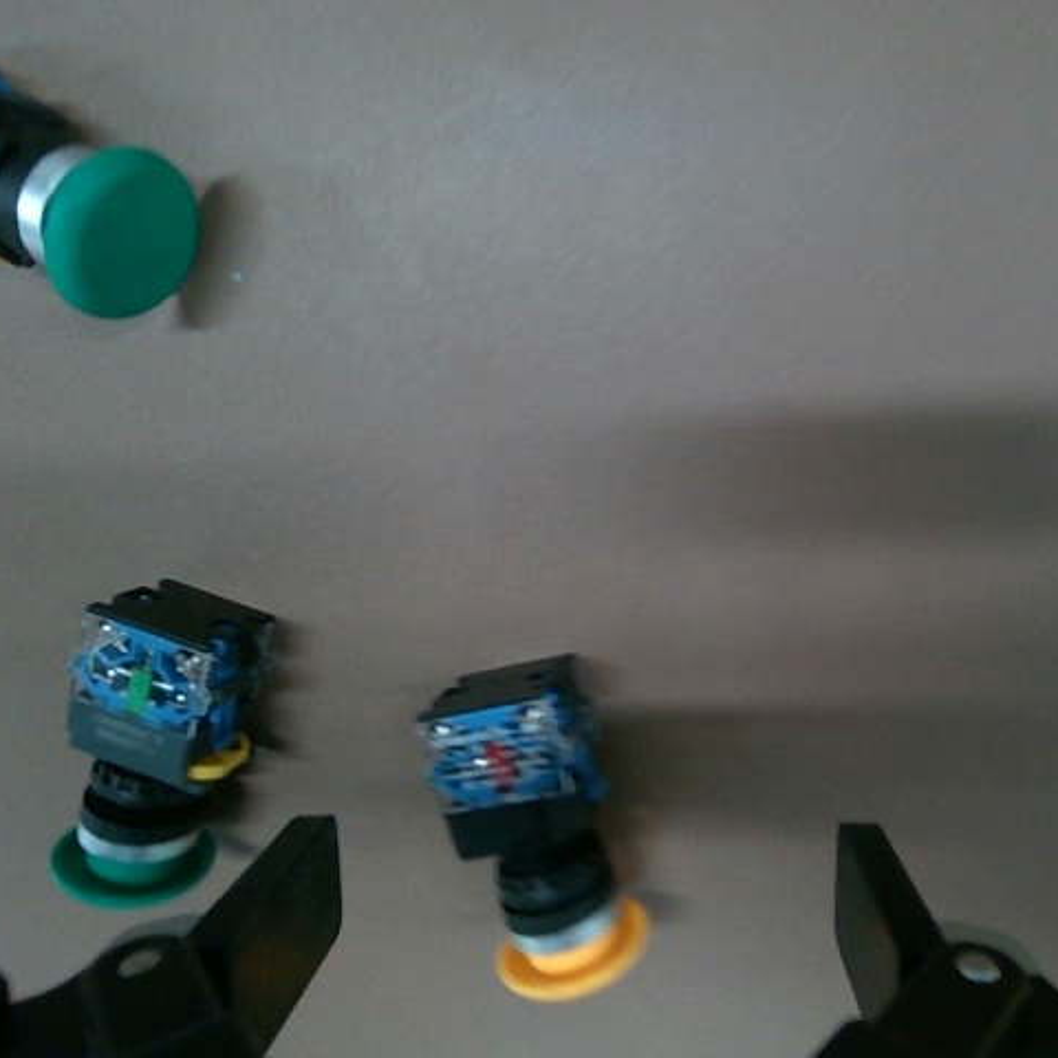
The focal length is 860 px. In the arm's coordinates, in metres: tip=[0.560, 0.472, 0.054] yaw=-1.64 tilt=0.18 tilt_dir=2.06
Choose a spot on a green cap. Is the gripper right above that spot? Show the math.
Green cap: pixel (124, 214)
Spot straight below the gripper: (641, 716)
Offset right in the image ≈ -0.106 m
Offset up in the image ≈ 0.122 m
Image right, in the arm's axes = (cos(yaw), sin(yaw)) = (cos(-1.64), sin(-1.64)) = (-0.069, -0.998)
Image up, in the arm's axes = (-sin(yaw), cos(yaw)) = (0.998, -0.069)
Move = offset right · image right + offset up · image up = -0.106 · (-0.069, -0.998) + 0.122 · (0.998, -0.069) = (0.129, 0.097) m
Goal = tip + move = (0.560, 0.472) + (0.129, 0.097) = (0.689, 0.569) m
Length of the move = √(0.129² + 0.097²) = 0.161 m
Lined up (within 0.02 m)? 0.161 ≥ 0.02, so no
